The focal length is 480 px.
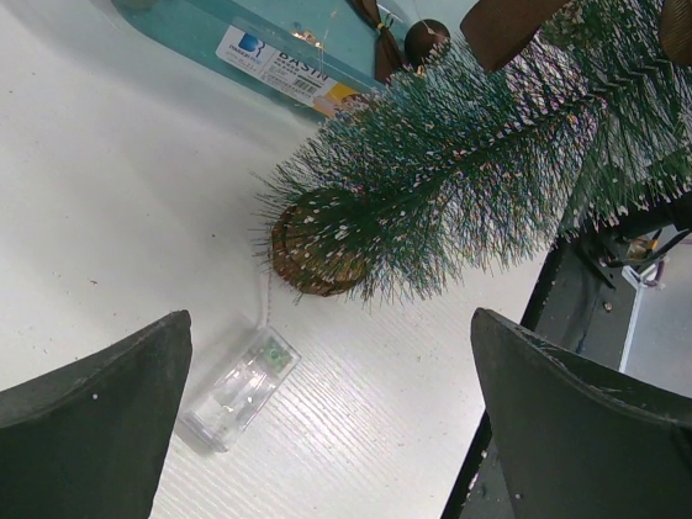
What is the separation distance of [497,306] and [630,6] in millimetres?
306

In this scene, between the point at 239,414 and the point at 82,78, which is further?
the point at 82,78

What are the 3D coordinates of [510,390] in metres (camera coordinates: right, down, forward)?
(0.040, 0.032, 0.118)

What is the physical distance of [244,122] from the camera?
1.239 ft

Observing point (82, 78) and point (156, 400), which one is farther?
point (82, 78)

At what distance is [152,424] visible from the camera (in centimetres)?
11.6

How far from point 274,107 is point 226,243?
133 millimetres

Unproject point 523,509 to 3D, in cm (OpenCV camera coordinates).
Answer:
(4.1, 5.8, 11.0)

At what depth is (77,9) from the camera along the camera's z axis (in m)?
0.336

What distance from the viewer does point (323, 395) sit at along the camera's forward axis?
0.333 metres

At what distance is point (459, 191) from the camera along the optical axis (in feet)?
0.799

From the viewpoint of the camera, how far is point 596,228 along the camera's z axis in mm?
577

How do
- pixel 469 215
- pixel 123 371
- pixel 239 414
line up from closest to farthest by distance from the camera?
pixel 123 371
pixel 469 215
pixel 239 414

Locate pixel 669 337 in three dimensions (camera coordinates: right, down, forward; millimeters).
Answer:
(400, 96, 599)

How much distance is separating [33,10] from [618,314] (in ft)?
2.028

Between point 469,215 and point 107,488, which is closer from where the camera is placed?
point 107,488

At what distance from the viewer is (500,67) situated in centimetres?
16.5

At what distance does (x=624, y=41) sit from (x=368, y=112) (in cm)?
11.5

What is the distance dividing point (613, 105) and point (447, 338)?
0.246m

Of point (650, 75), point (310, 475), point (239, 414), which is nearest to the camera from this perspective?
point (650, 75)

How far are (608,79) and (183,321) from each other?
195 mm

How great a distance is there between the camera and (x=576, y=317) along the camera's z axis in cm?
51.2

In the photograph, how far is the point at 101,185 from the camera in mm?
303
